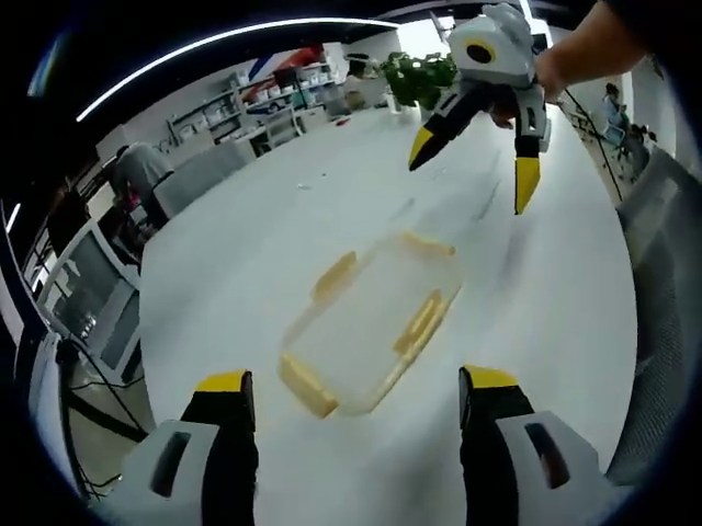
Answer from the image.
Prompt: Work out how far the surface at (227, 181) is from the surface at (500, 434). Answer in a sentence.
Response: They're about 99.9 cm apart.

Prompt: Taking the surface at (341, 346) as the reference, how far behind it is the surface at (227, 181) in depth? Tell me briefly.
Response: About 58.3 cm further away.

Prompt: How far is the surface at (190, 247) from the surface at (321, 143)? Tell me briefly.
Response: approx 56.9 cm

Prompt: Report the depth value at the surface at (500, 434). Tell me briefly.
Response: Close to 5.0 cm.

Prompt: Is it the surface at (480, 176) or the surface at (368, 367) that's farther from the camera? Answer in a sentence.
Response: It would be the surface at (480, 176).

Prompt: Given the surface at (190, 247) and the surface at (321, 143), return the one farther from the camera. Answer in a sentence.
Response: The surface at (321, 143) is further.

